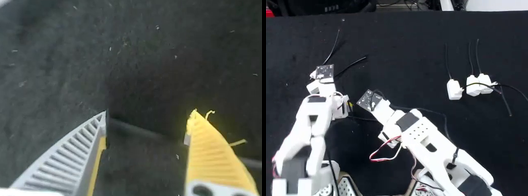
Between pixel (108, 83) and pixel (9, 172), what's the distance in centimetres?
around 7.9cm

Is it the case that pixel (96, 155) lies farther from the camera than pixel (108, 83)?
no

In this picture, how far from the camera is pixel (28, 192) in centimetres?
around 7.4cm

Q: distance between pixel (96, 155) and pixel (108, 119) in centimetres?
around 2.7cm

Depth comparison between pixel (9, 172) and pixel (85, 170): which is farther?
pixel (9, 172)

